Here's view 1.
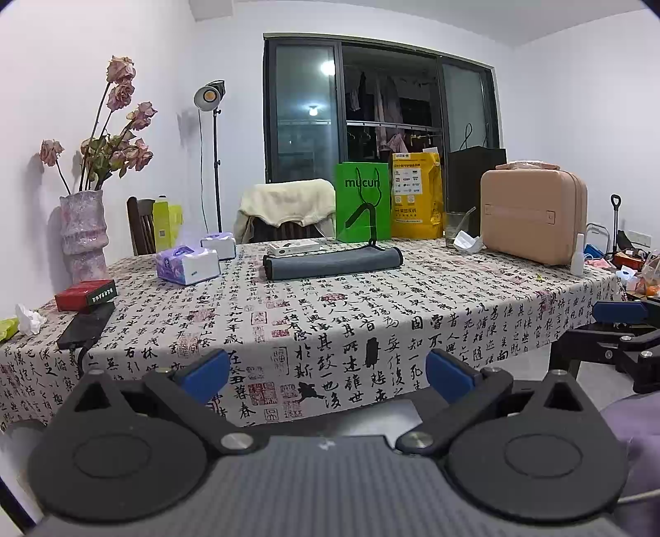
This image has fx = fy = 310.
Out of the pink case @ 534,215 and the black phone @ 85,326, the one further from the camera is the pink case.
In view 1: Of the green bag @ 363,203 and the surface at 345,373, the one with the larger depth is the green bag @ 363,203.
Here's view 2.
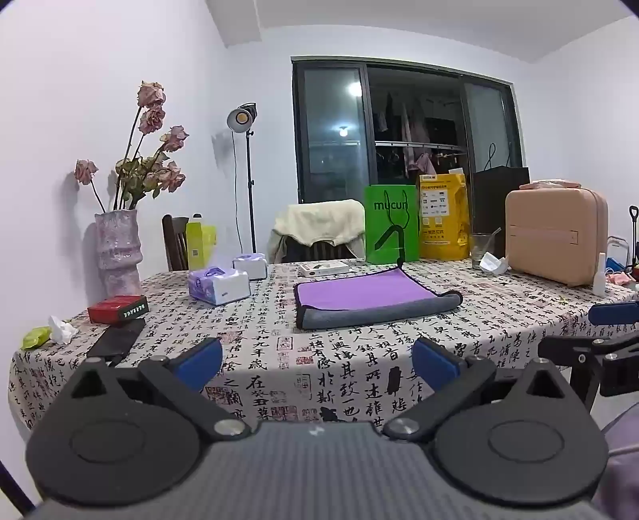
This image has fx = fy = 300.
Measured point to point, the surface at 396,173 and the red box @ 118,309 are 3380 mm apart.
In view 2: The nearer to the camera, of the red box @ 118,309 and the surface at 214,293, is the red box @ 118,309.
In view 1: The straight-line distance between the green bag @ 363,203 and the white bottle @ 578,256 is 677 mm.
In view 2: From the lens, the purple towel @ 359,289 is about 661 mm away.
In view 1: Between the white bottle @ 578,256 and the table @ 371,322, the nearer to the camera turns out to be the table.
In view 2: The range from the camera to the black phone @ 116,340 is 395 mm.
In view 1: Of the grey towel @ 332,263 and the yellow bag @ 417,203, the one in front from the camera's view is the grey towel.
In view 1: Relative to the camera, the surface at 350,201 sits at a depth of 987 mm.
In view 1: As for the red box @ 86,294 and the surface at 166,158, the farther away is the surface at 166,158.
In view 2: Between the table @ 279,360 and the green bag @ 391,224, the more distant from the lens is the green bag.
